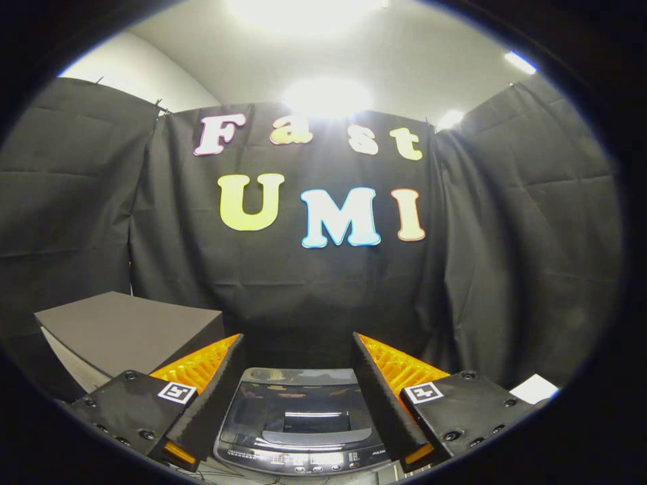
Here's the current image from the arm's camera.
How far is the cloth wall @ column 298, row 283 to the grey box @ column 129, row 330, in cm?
About 73.0cm, straight-line.
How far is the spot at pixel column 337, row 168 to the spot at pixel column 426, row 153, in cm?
About 60.4cm, straight-line.
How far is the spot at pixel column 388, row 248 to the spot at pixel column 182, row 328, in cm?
About 89.5cm, straight-line.
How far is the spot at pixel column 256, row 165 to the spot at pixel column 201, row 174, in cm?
About 28.8cm, straight-line.
